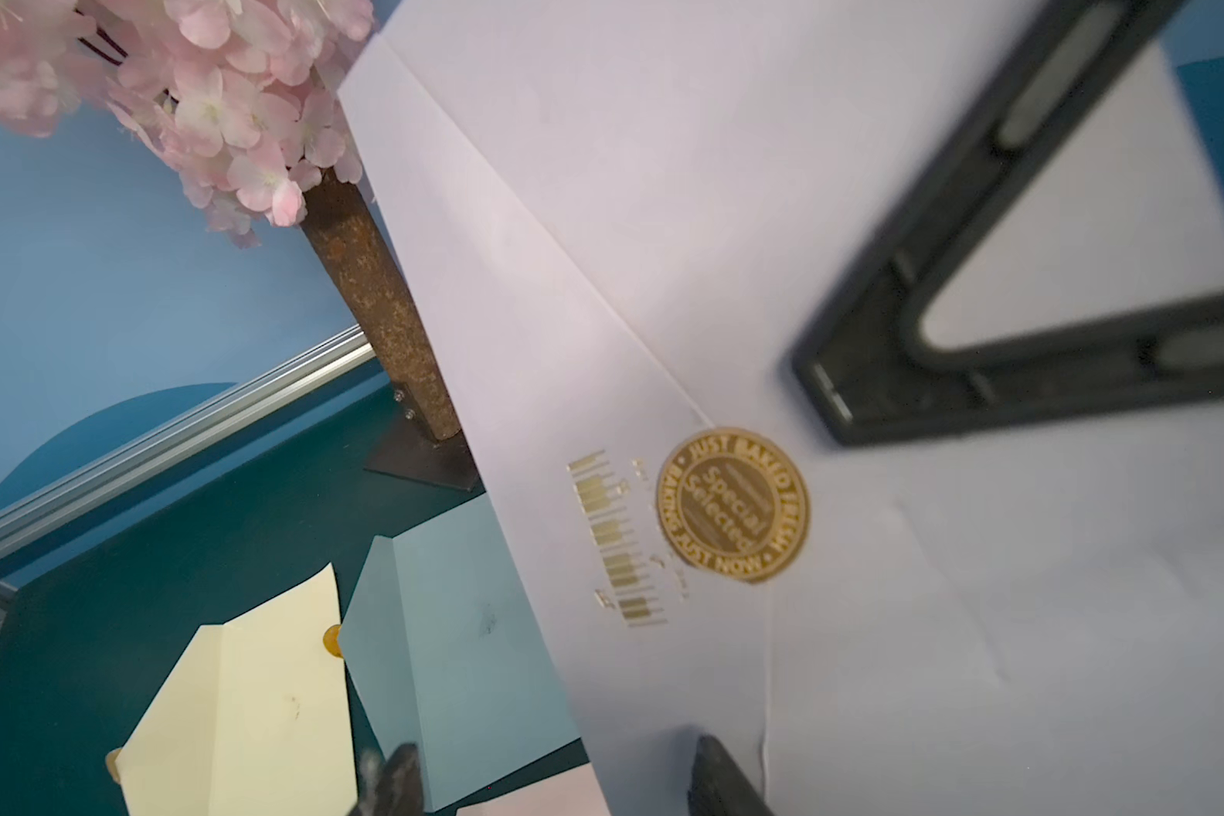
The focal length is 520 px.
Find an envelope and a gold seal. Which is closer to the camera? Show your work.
Envelope: at (233, 769), depth: about 37.5 cm
Gold seal: at (732, 495), depth: about 8.2 cm
Compare the depths: 8.2 < 37.5
Closer: gold seal
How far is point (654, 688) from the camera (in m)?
0.096
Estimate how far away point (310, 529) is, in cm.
50.0
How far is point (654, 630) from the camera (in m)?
0.095
